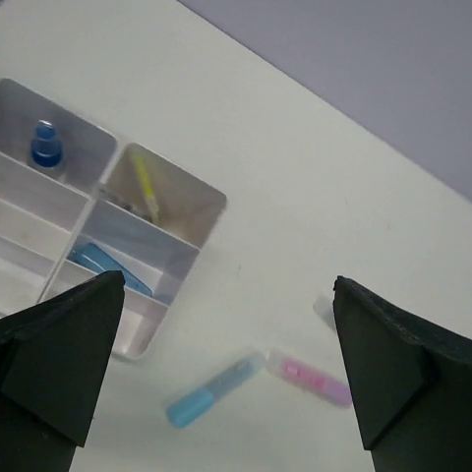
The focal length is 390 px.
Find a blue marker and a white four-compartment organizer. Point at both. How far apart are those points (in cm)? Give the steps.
Blue marker: at (197, 403), depth ≈ 38.4 cm
White four-compartment organizer: at (7, 223), depth ≈ 36.5 cm
Offset across the image ≈ 25.3 cm
Depth offset = 38.4 − 36.5 = 1.9 cm
Distance = √(offset across the image² + depth offset²) = √(25.3² + 1.9²) = 25.4 cm
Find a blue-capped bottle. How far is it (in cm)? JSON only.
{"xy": [46, 147], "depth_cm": 28.3}
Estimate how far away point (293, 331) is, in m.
0.470
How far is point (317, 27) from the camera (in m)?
0.501
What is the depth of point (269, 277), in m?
0.476
